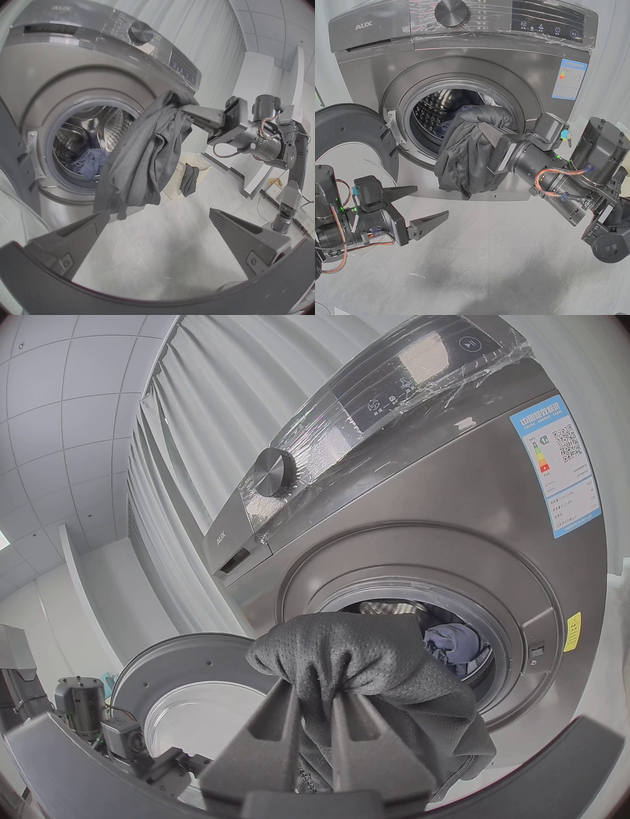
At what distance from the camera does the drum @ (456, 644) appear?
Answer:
34.6 centimetres
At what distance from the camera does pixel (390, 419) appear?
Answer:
12.9 centimetres
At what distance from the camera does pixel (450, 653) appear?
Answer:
35.5 centimetres
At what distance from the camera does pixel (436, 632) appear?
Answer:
41.2 centimetres
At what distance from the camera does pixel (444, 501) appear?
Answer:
14.3 centimetres
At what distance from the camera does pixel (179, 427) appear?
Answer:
103.5 centimetres
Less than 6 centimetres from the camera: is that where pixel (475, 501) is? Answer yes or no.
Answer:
No
